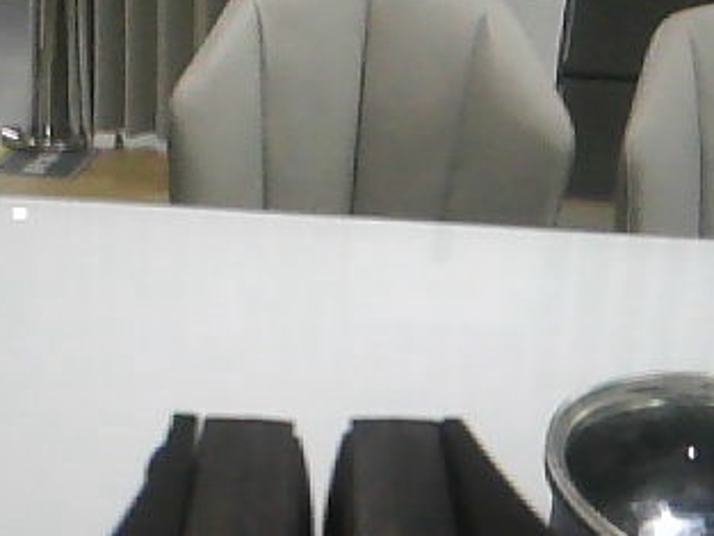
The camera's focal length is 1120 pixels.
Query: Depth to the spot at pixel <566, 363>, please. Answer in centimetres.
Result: 68.7 cm
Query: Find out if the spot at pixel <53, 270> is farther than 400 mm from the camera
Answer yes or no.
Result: yes
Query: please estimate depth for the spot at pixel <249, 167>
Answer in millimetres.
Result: 1332 mm
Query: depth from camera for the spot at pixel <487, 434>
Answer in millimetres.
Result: 592 mm
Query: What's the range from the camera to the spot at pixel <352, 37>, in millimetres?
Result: 1381 mm
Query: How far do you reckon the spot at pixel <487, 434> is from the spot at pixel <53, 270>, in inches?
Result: 13.4 in
